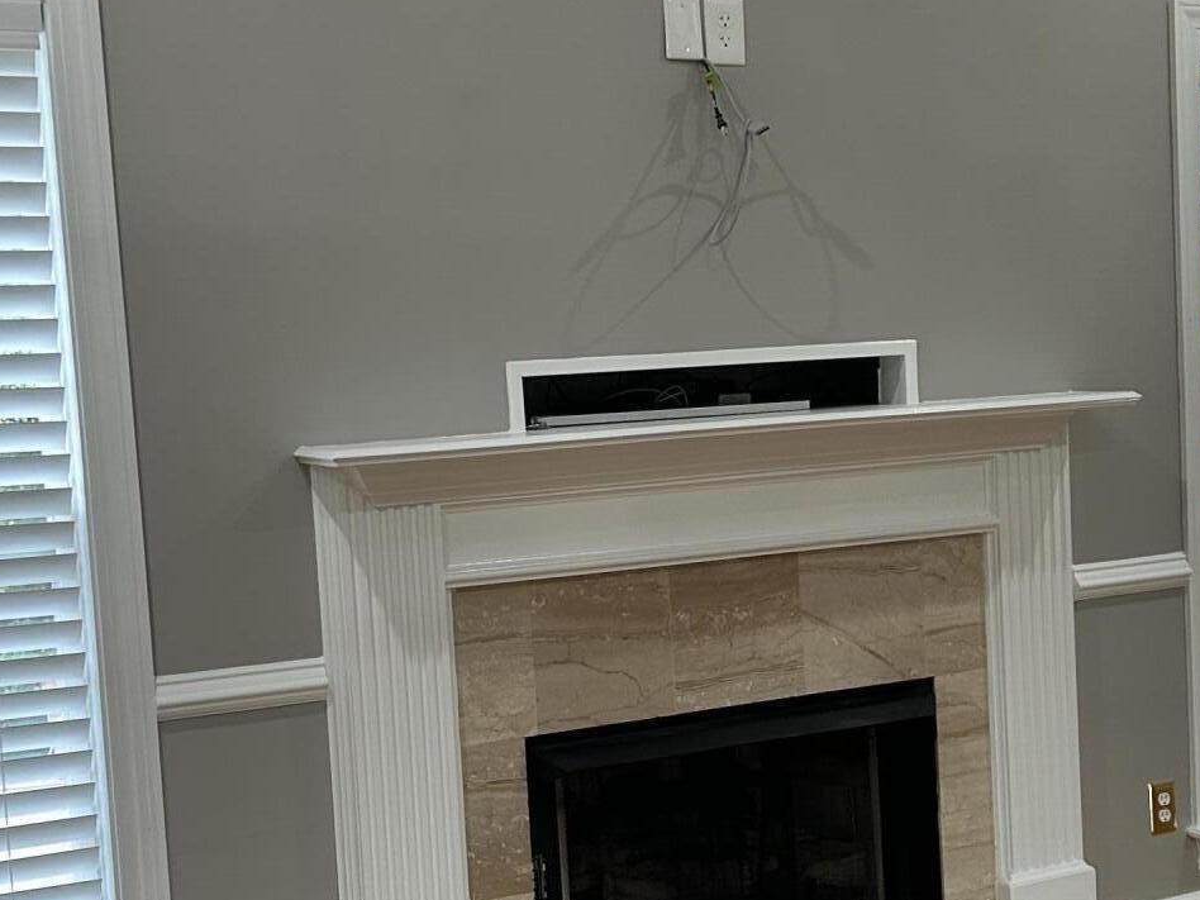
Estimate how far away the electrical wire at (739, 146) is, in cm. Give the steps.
Edge pixels: (717, 67), (720, 252)
Physical size ≈ 36.5 cm
Apparent size = √((720 − 717)² + (252 − 67)²) = 185 px
Focal length ≈ 1900 px
Depth = focal length × physical size ÷ apparent size = 1900 × 36.5 ÷ 185 = 374.9 cm
